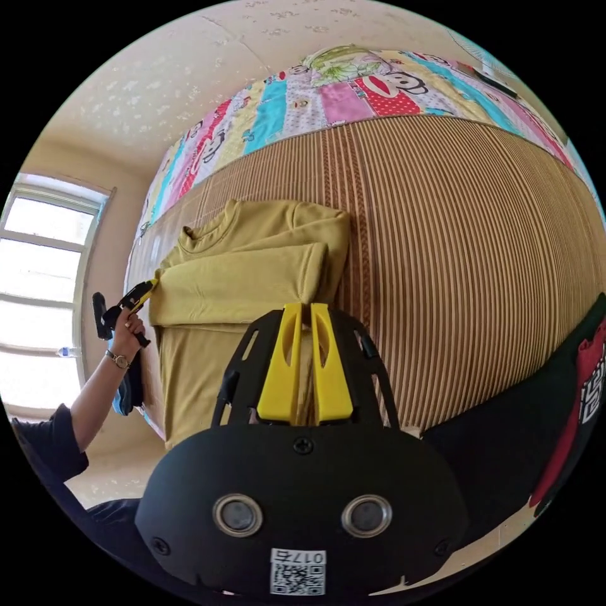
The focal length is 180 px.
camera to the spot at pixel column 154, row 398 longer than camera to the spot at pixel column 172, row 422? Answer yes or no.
yes
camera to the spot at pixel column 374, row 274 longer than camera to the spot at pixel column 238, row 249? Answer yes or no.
no
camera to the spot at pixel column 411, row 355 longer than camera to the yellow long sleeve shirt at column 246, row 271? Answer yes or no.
no
